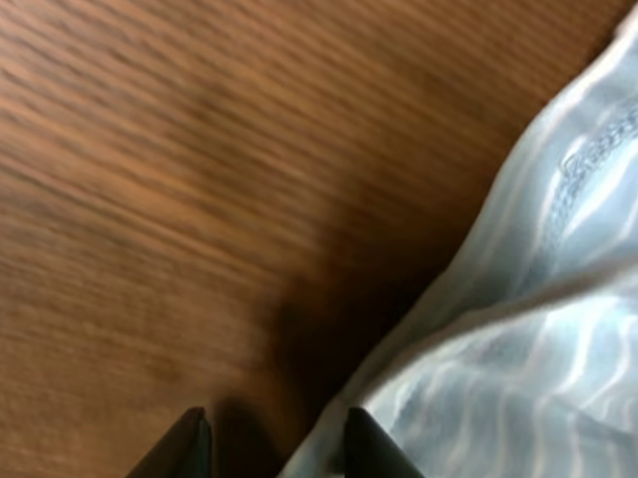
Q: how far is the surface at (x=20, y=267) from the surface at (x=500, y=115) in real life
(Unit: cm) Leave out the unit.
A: 9.9
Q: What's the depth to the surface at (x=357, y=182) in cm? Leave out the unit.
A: 10.3
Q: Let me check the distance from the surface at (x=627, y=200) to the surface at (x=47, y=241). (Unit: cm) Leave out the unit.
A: 12.5
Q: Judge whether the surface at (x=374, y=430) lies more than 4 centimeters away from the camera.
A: Yes.
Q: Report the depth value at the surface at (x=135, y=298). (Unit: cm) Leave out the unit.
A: 9.6
